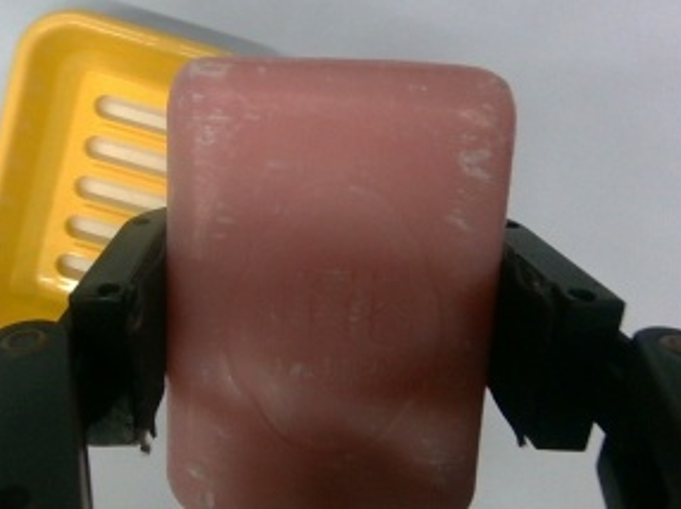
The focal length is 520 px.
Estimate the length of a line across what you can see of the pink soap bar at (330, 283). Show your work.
True size ≈ 4.5 cm
Edges: (169, 281), (493, 287)
Apparent size = √((493 − 169)² + (287 − 281)²) = 324 px
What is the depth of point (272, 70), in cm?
6.6
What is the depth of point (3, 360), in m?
0.06
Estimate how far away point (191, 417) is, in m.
0.08
